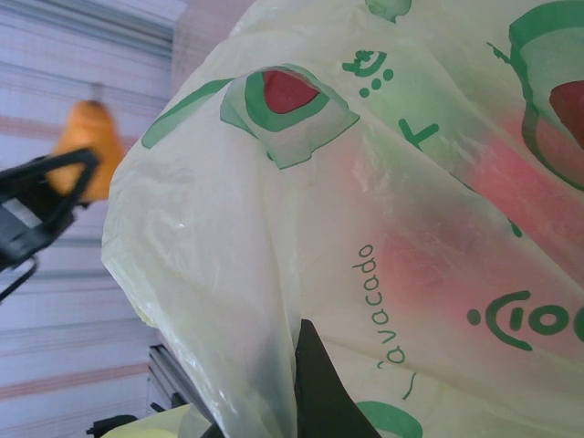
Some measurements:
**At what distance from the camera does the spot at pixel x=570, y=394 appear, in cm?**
17.3

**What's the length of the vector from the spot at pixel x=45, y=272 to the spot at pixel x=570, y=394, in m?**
0.846

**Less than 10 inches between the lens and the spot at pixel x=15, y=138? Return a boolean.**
False

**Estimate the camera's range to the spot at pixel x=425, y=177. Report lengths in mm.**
234

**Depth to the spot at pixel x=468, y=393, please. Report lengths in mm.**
202

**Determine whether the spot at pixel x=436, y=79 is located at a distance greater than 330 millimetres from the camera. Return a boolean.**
False

